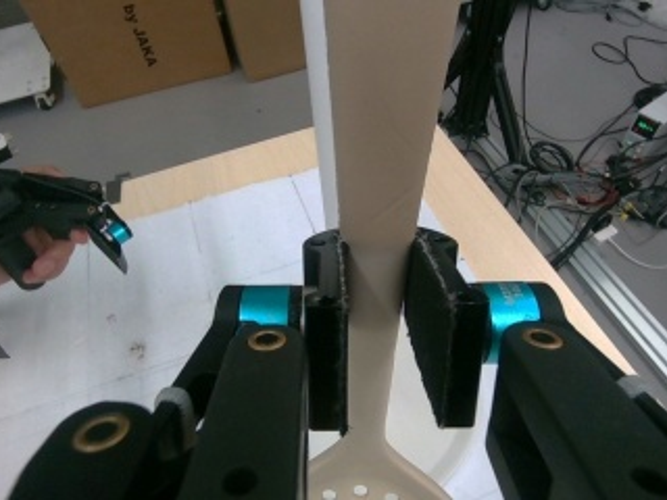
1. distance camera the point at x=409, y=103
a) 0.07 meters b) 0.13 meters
a
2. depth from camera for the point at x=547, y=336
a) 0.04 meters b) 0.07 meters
b
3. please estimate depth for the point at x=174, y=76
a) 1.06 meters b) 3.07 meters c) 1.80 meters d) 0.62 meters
c
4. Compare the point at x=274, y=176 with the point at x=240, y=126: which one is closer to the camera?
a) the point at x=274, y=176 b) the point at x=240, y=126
a
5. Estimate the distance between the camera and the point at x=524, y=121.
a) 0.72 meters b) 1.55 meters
b
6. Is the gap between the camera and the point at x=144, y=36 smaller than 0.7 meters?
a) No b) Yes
a
